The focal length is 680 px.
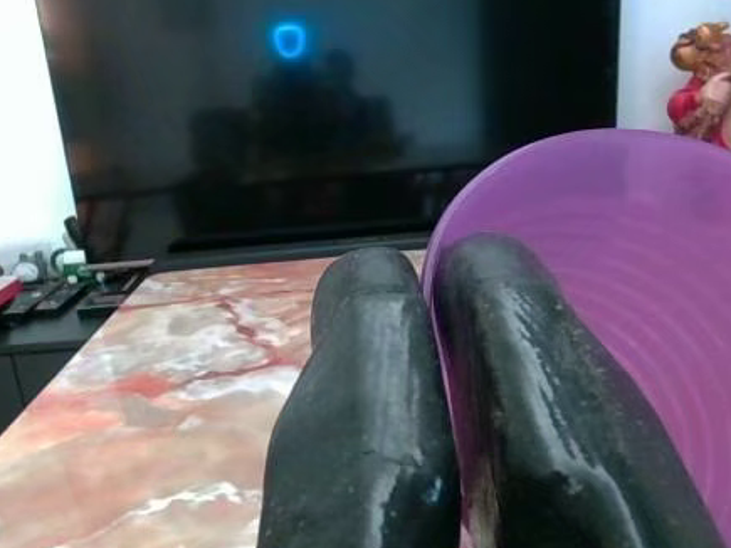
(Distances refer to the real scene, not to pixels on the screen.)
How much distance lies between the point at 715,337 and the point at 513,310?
71 mm

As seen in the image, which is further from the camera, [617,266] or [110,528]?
[110,528]

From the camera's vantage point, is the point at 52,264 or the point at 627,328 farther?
the point at 52,264

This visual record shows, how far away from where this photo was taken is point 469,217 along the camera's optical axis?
10.5 centimetres

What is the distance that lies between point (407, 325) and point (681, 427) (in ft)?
0.267

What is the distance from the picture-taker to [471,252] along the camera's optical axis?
0.089 meters

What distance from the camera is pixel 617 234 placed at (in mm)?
125

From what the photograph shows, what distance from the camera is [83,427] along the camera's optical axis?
501 mm

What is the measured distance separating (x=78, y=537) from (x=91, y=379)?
236 millimetres

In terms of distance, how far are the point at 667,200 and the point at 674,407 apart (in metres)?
0.040

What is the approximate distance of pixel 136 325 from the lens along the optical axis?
2.365ft

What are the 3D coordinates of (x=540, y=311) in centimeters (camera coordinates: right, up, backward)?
(1.9, -0.4, -7.3)

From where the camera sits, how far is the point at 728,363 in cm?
12.5

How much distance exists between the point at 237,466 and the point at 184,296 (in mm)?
411

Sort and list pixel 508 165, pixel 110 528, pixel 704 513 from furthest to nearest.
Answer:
pixel 110 528, pixel 508 165, pixel 704 513

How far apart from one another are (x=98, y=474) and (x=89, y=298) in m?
0.938

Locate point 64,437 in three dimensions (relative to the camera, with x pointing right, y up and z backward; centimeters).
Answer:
(-22.4, -12.2, -48.8)

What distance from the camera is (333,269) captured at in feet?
0.308

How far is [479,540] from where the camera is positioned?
0.069 m

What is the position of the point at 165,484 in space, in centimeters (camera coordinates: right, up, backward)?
(-12.7, -13.4, -41.9)

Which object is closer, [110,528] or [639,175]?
[639,175]

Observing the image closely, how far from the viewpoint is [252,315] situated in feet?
2.369

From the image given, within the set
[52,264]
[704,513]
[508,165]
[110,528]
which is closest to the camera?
[704,513]
